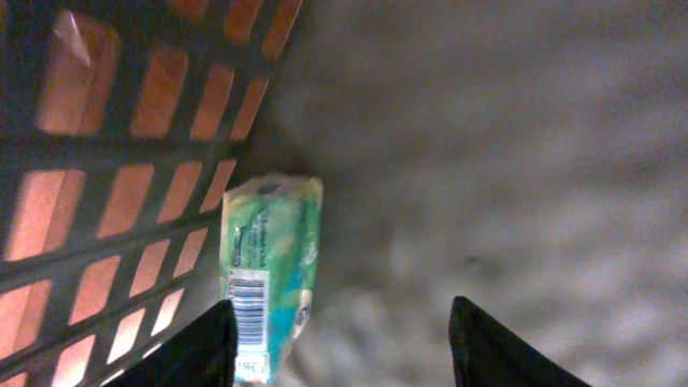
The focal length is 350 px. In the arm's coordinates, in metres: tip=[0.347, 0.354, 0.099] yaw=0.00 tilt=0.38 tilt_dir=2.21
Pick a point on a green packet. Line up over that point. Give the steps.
Green packet: pixel (269, 247)
Spot straight below the gripper: (379, 242)
Error right in the image ≈ -0.033 m
Error up in the image ≈ 0.010 m
Image right, in the arm's axes = (cos(yaw), sin(yaw)) = (cos(0.00), sin(0.00)) = (1.000, 0.000)
Image up, in the arm's axes = (-sin(yaw), cos(yaw)) = (0.000, 1.000)
Move = error right × image right + error up × image up = -0.033 × (1.000, 0.000) + 0.010 × (0.000, 1.000) = (-0.033, 0.010) m
Goal = tip + move = (0.347, 0.354) + (-0.033, 0.010) = (0.314, 0.364) m
Distance to move = √((-0.033)² + 0.010²) = 0.034 m
Already lined up (within 0.02 m)? 0.034 ≥ 0.02, so no
